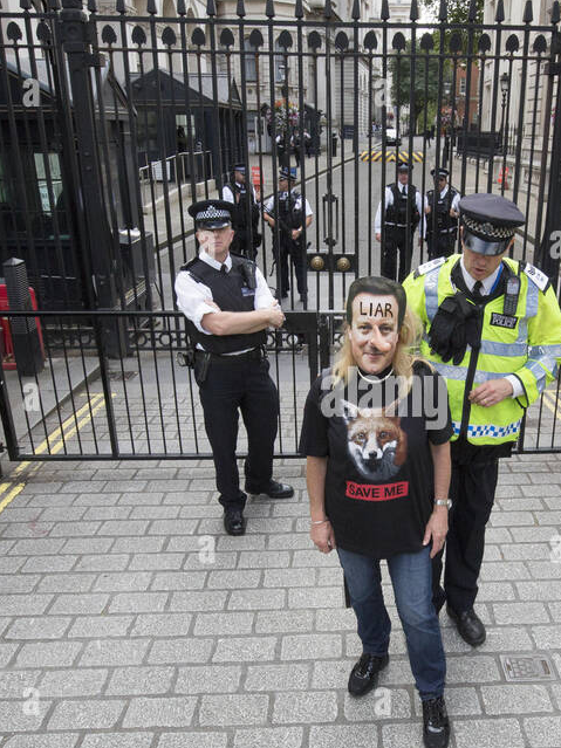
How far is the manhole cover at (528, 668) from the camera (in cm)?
389.6
